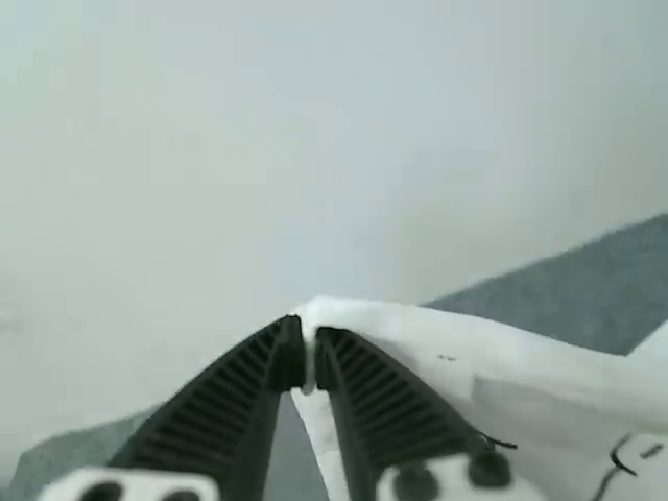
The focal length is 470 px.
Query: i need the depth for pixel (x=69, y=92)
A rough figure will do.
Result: 41 cm.
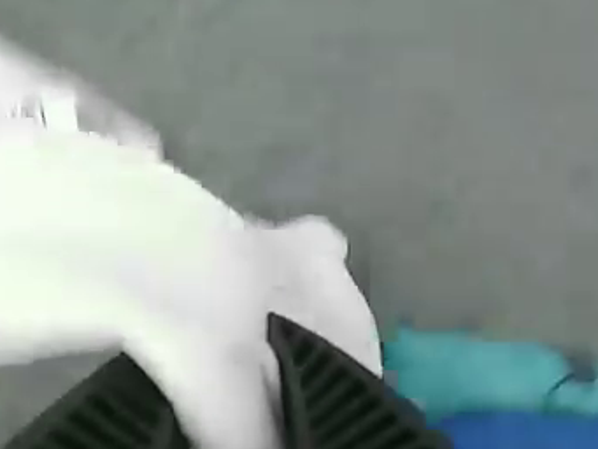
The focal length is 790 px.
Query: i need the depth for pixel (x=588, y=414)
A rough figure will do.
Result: 33 cm.
